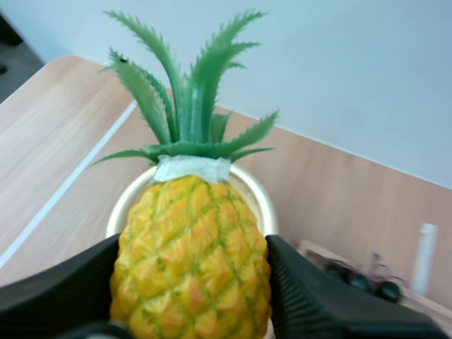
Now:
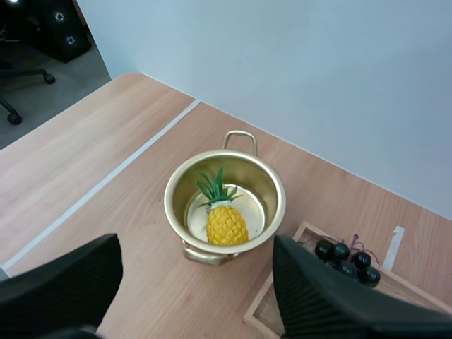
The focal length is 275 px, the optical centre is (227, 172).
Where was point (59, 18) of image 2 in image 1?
out of view
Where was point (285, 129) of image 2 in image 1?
[266, 109]
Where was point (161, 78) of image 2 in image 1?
[102, 58]
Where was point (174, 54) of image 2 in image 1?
[105, 24]
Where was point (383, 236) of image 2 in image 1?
[409, 242]
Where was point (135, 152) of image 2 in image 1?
[78, 167]
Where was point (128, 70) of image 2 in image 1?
[62, 53]
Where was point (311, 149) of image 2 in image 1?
[303, 130]
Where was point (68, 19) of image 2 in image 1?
out of view
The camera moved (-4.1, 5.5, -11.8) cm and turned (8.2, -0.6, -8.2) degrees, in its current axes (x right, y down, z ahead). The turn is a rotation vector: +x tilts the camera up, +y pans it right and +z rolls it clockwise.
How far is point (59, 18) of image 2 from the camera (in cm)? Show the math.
Same point in image 1: out of view, so can't triangulate
Estimated depth ~ 195.4 cm
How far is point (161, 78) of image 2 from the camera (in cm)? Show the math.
Same point in image 1: (102, 58)
Lens distortion: small
With the camera's turn undone = (102, 58) rotated by (-8.2, 0.6, 8.2) degrees = (125, 87)
Shift in x = 125 - 161 = -36 px
Pixels from centre = 125 - 227 = -102 px
Depth = (focal length * move right - pixels from centre * move ahead) / shift = (275 * (-4.1) - (-102) * (-11.8)) / (-36) = (-1127.5 - 1203.6) / (-36) = -2331.1 / (-36) = 64.8 cm
